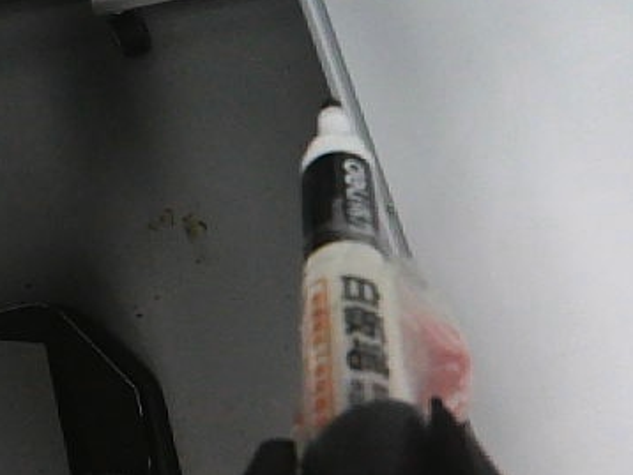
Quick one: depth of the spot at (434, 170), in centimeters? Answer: Roughly 45.0 cm
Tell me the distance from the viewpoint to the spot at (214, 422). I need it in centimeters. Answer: Roughly 111.0 cm
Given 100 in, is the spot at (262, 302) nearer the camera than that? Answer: Yes
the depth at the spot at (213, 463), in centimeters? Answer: Roughly 109.5 cm
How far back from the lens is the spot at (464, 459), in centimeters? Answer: Roughly 9.9 cm
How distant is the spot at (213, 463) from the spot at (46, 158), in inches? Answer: Roughly 18.5 in
